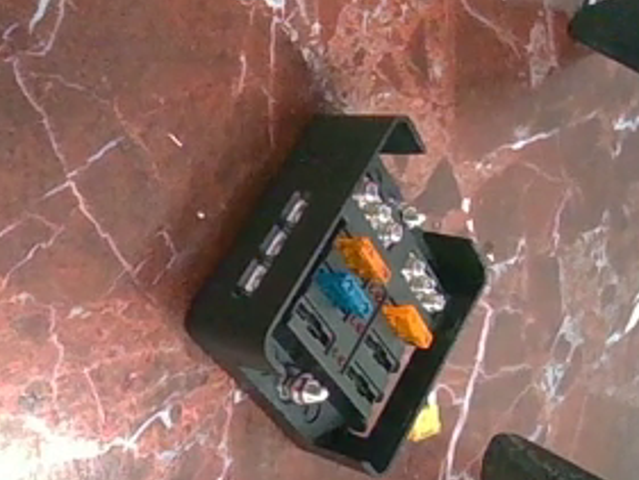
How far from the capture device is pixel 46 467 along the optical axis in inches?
8.81

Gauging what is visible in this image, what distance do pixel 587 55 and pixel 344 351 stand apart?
22.7cm

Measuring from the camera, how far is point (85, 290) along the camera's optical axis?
8.96 inches

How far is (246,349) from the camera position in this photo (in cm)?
24.3

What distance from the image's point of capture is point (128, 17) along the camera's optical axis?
0.229 meters

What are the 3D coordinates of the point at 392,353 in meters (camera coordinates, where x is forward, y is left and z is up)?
(0.298, -0.024, -0.038)

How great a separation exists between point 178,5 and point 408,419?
0.151 m

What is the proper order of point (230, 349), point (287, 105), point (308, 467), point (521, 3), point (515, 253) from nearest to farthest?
point (230, 349) < point (287, 105) < point (308, 467) < point (521, 3) < point (515, 253)

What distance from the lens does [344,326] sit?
0.275m

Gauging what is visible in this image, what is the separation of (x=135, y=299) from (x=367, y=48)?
0.399 feet

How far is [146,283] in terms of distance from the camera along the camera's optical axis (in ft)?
0.799

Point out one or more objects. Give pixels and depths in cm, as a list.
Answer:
- table (214,451): 27.3 cm

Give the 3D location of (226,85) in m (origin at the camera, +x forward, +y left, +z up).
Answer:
(0.258, 0.027, 0.044)

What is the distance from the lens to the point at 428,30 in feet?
1.093

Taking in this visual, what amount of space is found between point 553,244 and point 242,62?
0.223 m

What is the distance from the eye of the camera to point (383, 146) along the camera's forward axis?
0.875 feet

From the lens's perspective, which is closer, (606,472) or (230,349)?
(230,349)

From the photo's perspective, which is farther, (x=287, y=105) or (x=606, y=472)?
(x=606, y=472)
